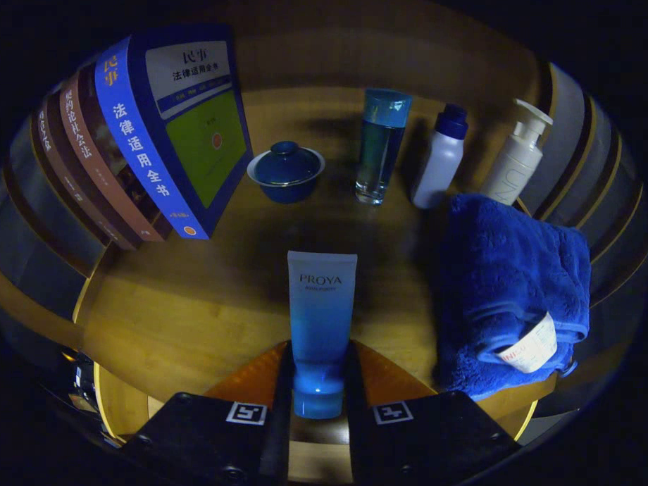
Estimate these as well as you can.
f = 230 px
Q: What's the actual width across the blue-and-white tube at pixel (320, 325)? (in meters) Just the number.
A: 0.030
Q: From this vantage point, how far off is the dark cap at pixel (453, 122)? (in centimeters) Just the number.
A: 13.9
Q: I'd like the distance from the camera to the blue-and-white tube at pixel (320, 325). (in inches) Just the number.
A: 4.3
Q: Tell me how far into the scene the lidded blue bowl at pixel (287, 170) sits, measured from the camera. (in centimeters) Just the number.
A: 18.8
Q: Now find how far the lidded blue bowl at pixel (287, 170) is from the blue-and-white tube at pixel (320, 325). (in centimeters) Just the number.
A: 15.1
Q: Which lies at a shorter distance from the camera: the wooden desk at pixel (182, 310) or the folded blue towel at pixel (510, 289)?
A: folded blue towel
